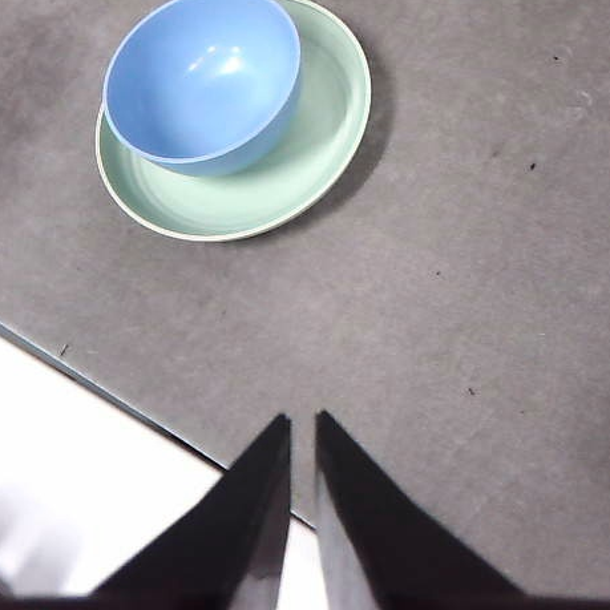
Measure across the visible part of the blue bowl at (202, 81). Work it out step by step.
Actual span: about 13.2 cm
Edge pixels: (105, 81), (299, 81)
Span in the image = 299 - 105 = 194 px
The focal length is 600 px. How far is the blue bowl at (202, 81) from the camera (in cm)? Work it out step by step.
Distance = focal length * actual span / span in the image = 600 * 13.2 / 194 = 40.8 cm
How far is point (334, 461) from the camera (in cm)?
9.8
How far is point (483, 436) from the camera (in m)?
0.332
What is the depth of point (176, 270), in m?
0.411
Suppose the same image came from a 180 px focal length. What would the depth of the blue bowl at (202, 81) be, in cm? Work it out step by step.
Distance = focal length * actual span / span in the image = 180 * 13.2 / 194 = 12.2 cm
